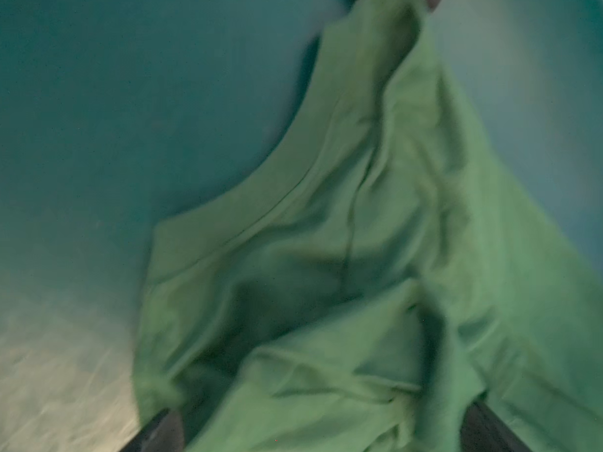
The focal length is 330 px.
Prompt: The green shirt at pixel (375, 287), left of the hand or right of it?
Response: right

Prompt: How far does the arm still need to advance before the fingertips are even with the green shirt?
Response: 4.8 inches

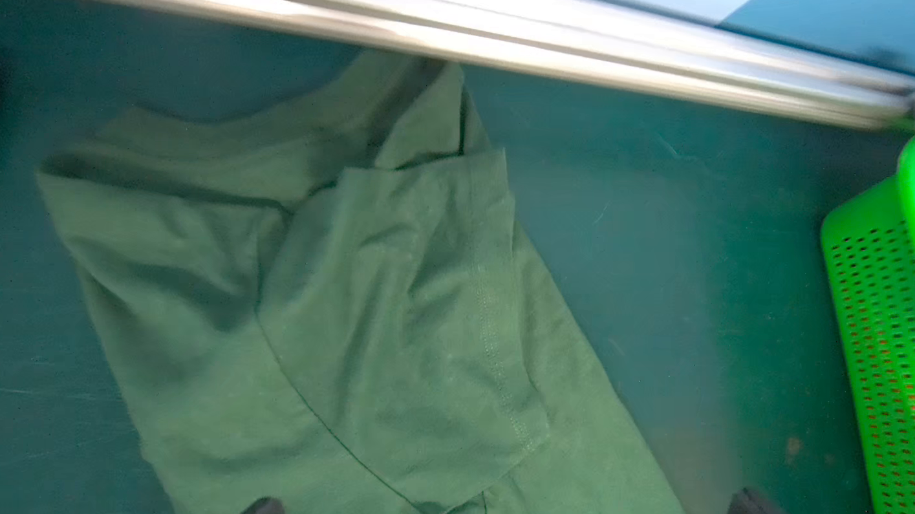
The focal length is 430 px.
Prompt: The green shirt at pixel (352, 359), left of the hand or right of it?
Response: left

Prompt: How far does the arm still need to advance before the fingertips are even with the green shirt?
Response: 5.5 inches

